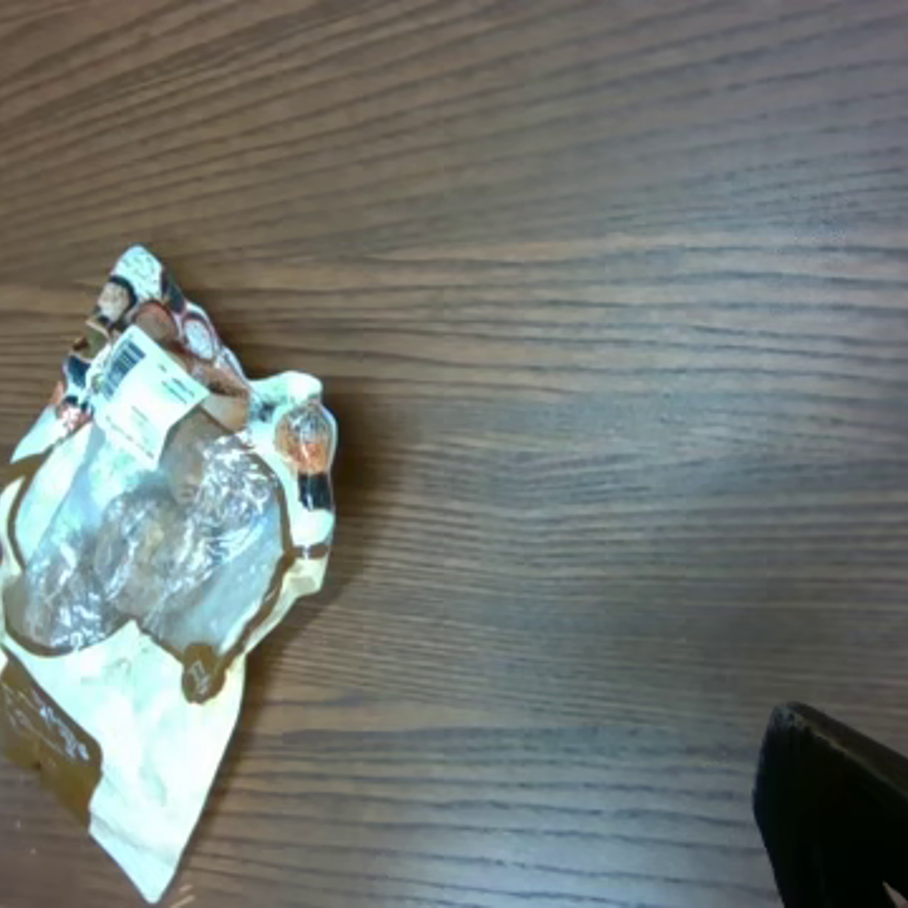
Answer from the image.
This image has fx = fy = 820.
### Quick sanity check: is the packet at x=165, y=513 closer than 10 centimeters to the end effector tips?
no

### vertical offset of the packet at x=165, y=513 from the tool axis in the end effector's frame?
down: 7.4 centimeters

